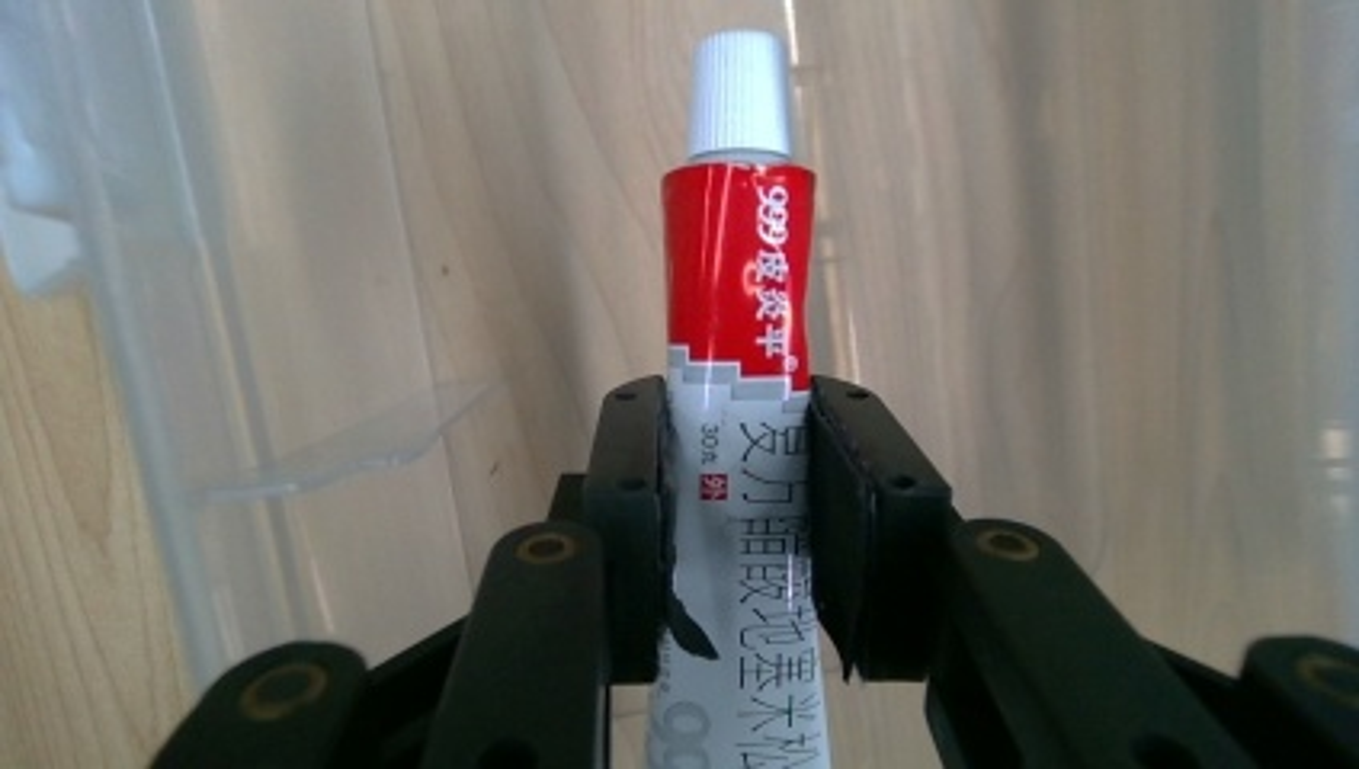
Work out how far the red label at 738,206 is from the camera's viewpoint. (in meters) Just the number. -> 0.093
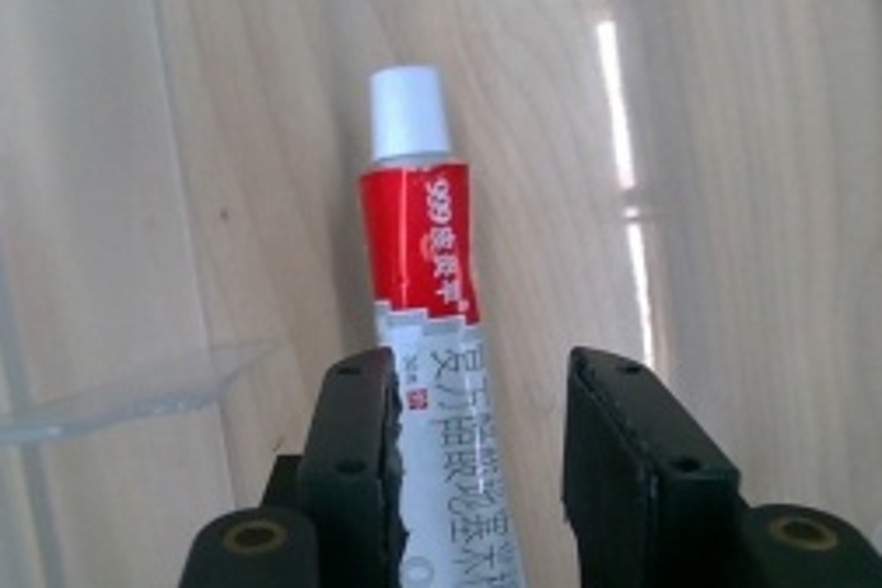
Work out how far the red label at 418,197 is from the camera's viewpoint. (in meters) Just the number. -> 0.132
